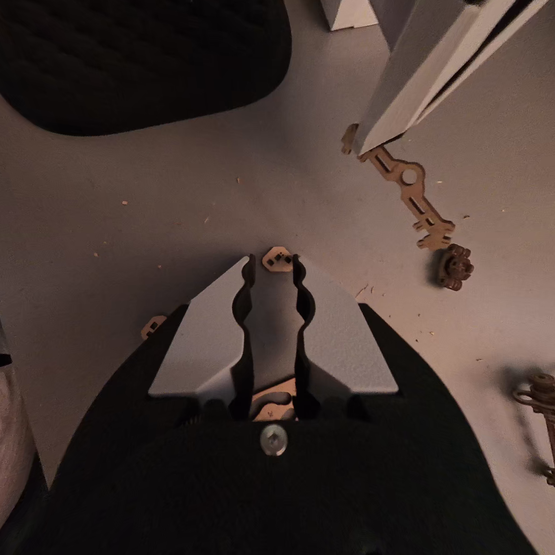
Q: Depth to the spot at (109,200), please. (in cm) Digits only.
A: 14.8
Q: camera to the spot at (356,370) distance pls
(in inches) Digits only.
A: 2.7
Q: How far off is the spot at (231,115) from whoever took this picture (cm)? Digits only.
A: 16.1
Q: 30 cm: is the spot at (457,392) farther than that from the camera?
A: No
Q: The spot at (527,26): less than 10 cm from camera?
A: No
